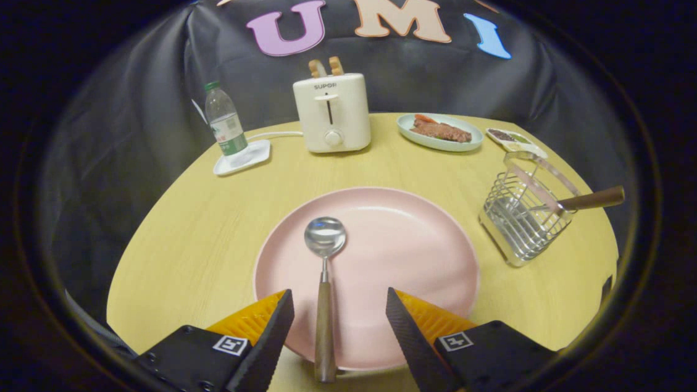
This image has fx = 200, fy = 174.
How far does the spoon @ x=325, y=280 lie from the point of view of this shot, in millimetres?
The spoon @ x=325, y=280 sits about 156mm away.
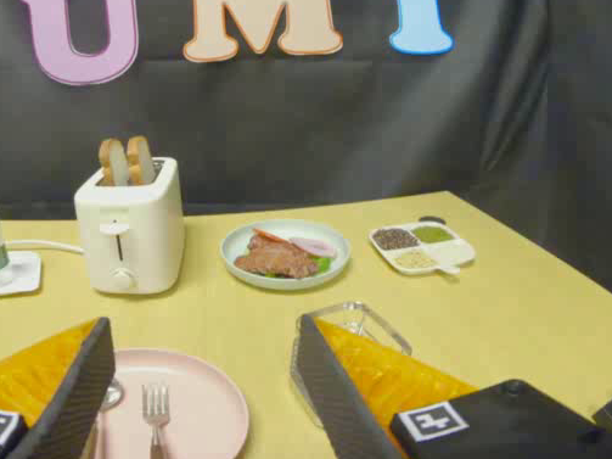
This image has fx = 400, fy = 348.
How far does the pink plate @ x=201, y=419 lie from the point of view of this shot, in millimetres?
The pink plate @ x=201, y=419 sits about 332mm away.
